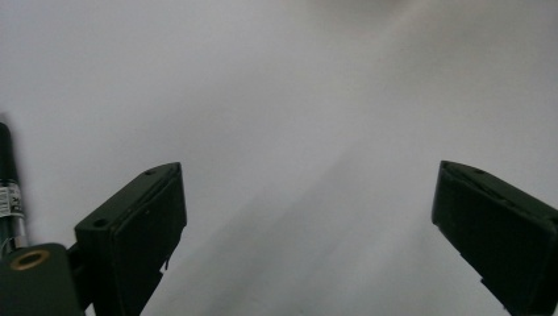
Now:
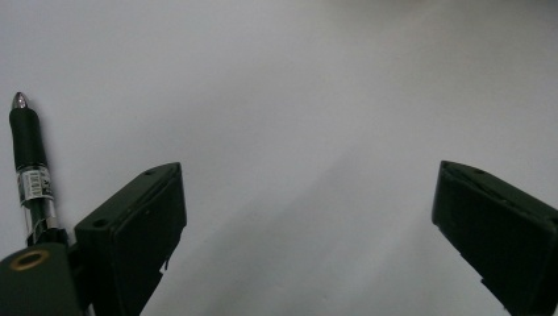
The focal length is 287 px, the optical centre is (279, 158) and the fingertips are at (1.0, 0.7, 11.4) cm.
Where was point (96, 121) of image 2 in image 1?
[70, 133]
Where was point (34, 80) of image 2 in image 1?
[8, 91]
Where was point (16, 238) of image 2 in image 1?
out of view
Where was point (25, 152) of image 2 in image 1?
out of view
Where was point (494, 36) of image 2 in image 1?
[480, 34]
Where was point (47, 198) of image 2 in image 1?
[16, 215]
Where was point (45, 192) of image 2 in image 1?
[14, 210]
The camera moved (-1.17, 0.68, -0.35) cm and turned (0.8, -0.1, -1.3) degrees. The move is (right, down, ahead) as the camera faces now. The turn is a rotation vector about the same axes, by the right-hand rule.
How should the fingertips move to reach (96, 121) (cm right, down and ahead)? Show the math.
Same point in image 1: (70, 133)
Lens distortion: small
With the camera's turn undone = (70, 133) rotated by (-0.8, 0.1, 1.3) degrees = (72, 132)
Parallax in x = 72 - 96 = -24 px
Pixels from centre = 72 - 279 = -207 px
Depth = (focal length · move right - pixels from centre · move ahead) / parallax = (287 · (-1.17) - (-207) · (-0.35)) / (-24) = (-335.79 - 72.45) / (-24) = -408.24 / (-24) = 17.0 cm
Right of the camera = (x - centre x) · depth / focal length = (96 - 279) · 17.0 / 287 = -10.8 cm
Down from the camera = (y - centre y) · depth / focal length = (121 - 158) · 17.0 / 287 = -2.2 cm
From the fingertips = (right, down, depth) - fingertips = (-10.8, -2.2, 17.0) - (1.0, 0.7, 11.4) = (-11.8, -2.9, 5.6) cm
Between the fingers? no
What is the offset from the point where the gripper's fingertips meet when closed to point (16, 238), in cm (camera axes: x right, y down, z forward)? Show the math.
Same point in image 1: out of view, so can't triangulate
Estimated depth ≈ 13.0 cm
Right of the camera = (x - centre x) · depth / focal length = (16 - 279) · 13.0 / 287 = -11.9 cm
Down from the camera = (y - centre y) · depth / focal length = (238 - 158) · 13.0 / 287 = 3.6 cm
From the fingertips = (right, down, depth) - fingertips = (-11.9, 3.6, 13.0) - (1.0, 0.7, 11.4) = (-12.9, 2.9, 1.6) cm
Between the fingers? no
